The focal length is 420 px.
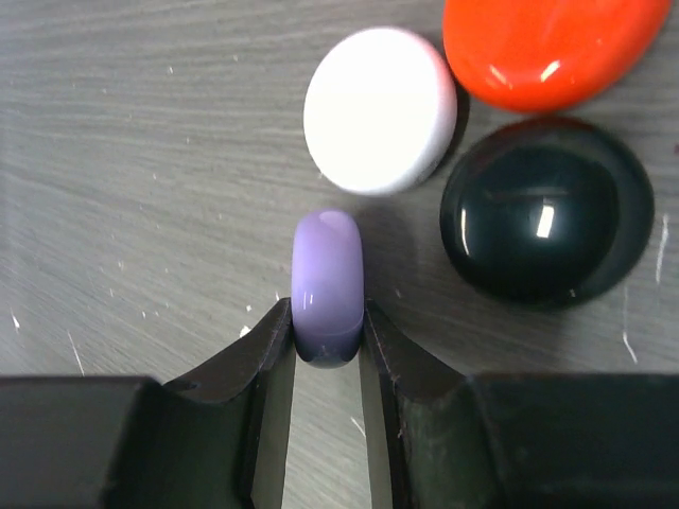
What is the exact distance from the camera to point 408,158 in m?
0.118

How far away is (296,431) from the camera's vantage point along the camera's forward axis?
178 millimetres

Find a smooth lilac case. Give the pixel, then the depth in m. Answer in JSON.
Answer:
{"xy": [326, 281], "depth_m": 0.115}

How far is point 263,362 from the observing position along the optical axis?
90 millimetres

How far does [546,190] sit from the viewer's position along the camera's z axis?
0.322 ft

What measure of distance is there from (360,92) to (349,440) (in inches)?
5.00

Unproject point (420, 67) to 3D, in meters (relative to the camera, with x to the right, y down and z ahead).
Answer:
(0.023, -0.052, 0.111)

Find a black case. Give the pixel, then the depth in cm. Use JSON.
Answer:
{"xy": [544, 208], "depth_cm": 9.7}

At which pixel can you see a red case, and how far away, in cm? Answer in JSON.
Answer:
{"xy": [552, 47], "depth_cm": 9.3}

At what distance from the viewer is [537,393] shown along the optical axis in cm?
3.3

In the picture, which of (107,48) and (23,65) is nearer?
(107,48)

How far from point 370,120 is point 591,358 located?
91mm

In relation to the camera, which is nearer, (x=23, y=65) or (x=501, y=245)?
(x=501, y=245)

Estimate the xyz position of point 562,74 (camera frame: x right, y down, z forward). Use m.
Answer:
(0.051, -0.041, 0.093)

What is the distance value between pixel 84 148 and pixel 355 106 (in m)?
0.203

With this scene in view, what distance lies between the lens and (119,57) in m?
0.220

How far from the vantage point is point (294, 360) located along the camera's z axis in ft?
0.439

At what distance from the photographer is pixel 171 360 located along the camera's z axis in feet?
0.739

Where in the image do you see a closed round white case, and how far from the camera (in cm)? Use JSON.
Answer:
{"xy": [378, 109], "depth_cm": 12.2}

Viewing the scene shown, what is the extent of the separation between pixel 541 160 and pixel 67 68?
0.912 feet

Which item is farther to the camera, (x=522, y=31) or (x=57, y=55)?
(x=57, y=55)
